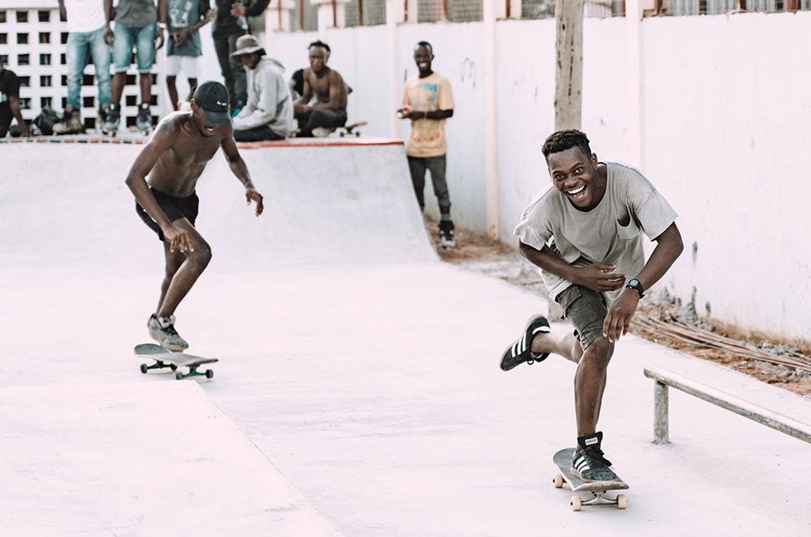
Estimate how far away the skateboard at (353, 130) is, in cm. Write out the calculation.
Edges: (337, 129), (367, 122)
Actual span: about 35.8 cm
Span in pixels = sqrt((367 - 337)^2 + (129 - 122)^2) = 31 px
Focal length: about 2420 px
Depth = focal length * actual span / span in pixels = 2420 * 35.8 / 31 = 2794.7 cm
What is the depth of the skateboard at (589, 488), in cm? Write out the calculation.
Edges: (559, 450), (623, 509)
Actual span: about 32.8 cm
Span in pixels = sqrt((623 - 559)^2 + (509 - 450)^2) = 87 px
Depth = focal length * actual span / span in pixels = 2420 * 32.8 / 87 = 912.4 cm
